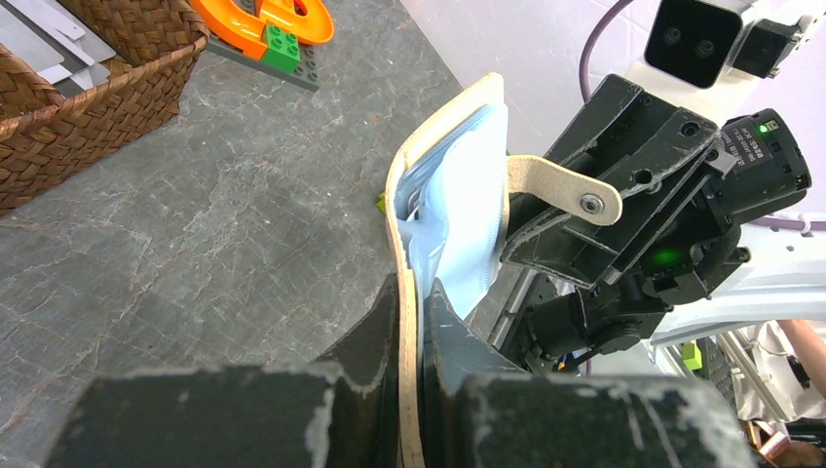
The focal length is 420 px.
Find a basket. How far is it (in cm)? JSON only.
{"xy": [61, 132], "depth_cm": 19.9}
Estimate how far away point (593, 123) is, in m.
0.212
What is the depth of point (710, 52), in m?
0.197
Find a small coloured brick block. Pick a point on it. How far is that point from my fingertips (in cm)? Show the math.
Where the fingertips would meet: pixel (414, 288), depth ≈ 14.9 cm
Small coloured brick block: pixel (282, 56), depth ≈ 38.0 cm
Forward = object depth − fingertip depth = 38.0 − 14.9 = 23.1 cm
Right of the fingertips ≈ -12.2 cm
Down from the fingertips ≈ -18.1 cm
Distance = √(forward² + right² + down²) = √(23.1² + (-12.2)² + (-18.1)²) = 31.8 cm
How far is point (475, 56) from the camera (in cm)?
68.2
